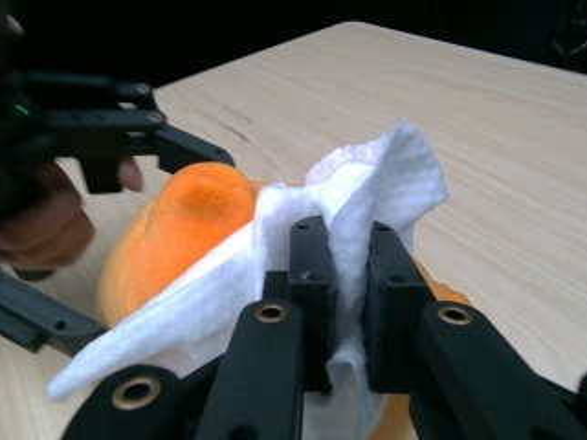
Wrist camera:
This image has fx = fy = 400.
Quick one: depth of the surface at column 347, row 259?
3.5 in.
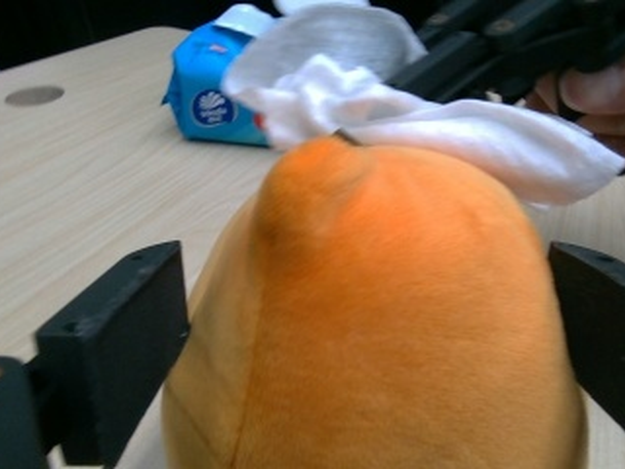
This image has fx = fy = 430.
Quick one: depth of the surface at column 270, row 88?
4.9 in.
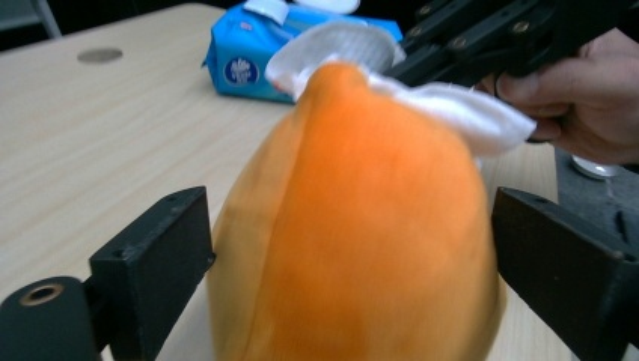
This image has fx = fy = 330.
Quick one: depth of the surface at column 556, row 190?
10.9 in.
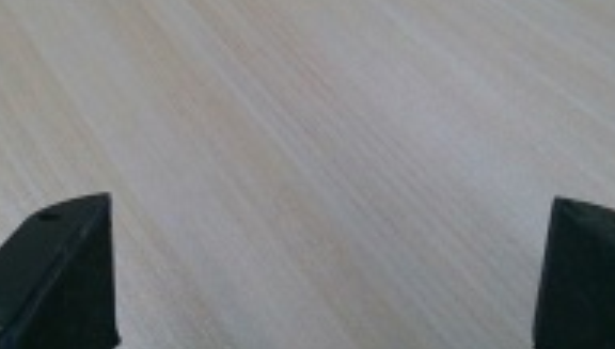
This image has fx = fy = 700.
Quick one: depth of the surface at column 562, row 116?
6.2 in.
